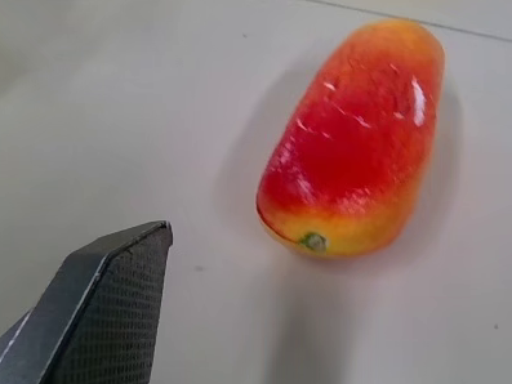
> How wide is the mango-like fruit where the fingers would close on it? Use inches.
Approximately 1.8 inches.
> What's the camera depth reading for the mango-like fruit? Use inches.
Roughly 5.8 inches.
